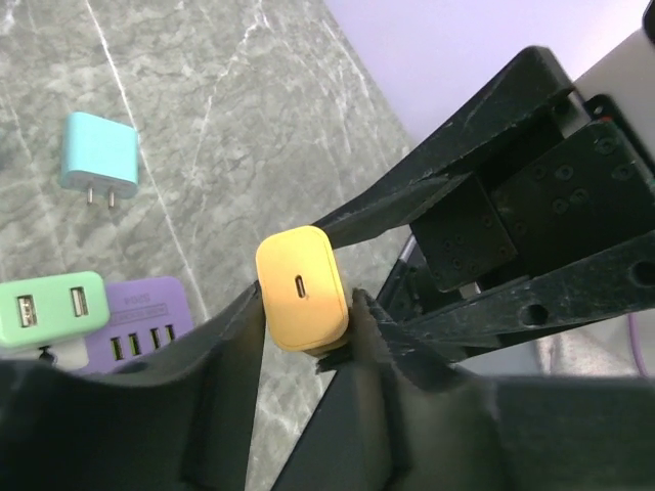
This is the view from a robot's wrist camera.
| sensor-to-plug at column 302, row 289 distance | 14 centimeters |
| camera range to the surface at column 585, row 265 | 13 centimeters |
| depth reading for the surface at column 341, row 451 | 33 centimeters |
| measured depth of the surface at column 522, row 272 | 16 centimeters |
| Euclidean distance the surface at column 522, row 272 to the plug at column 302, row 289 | 9 centimeters |
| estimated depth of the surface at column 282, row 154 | 41 centimeters |
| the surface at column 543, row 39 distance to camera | 53 centimeters |
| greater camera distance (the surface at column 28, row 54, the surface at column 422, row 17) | The surface at column 422, row 17 |
